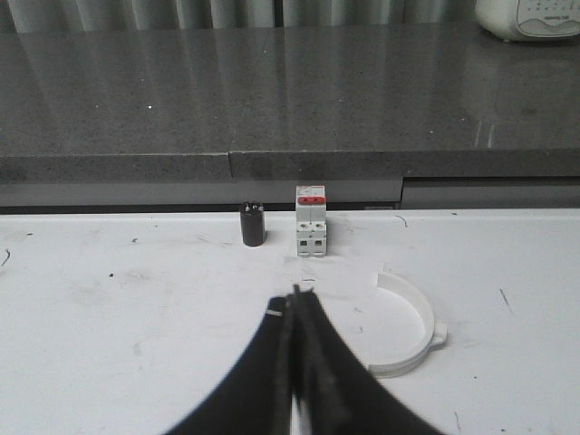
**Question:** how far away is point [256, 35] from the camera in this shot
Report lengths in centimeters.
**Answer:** Roughly 100.8 centimeters from the viewpoint.

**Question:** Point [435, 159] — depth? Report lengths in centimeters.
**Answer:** Its depth is about 55.6 centimeters.

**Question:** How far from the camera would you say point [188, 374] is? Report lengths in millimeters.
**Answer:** I'd say 417 millimeters.

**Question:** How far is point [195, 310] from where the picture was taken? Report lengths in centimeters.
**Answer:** The camera is 48.1 centimeters from point [195, 310].

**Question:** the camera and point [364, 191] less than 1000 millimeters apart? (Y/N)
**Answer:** Y

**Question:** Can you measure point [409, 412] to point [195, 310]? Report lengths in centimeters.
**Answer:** I get 43.8 centimeters.

